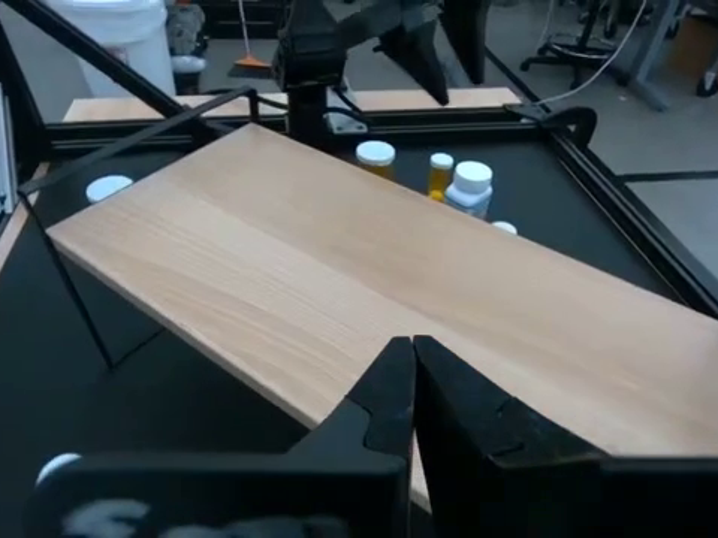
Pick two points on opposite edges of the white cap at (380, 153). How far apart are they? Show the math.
Physical size ~ 4.5 cm
Endpoints: (356, 153), (395, 153)
Size in pixels = 395 - 356 = 39 px
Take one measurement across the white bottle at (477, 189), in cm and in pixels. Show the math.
Physical size ~ 4.3 cm
Endpoints: (454, 182), (491, 194)
Size in pixels = sqrt((491 - 454)**2 + (194 - 182)**2) = 39 px
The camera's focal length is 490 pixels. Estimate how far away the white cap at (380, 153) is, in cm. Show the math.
Distance = focal length * physical size / size in pixels = 490 * 4.5 / 39 = 56.5 cm
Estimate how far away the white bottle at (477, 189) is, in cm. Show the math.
Distance = focal length * physical size / size in pixels = 490 * 4.3 / 39 = 54.0 cm
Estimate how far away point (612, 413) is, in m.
0.24
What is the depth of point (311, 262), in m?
0.31
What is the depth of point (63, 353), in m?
0.42
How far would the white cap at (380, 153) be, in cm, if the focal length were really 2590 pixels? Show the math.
Distance = focal length * physical size / size in pixels = 2590 * 4.5 / 39 = 298.8 cm
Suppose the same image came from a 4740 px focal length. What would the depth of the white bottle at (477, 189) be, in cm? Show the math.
Distance = focal length * physical size / size in pixels = 4740 * 4.3 / 39 = 522.6 cm
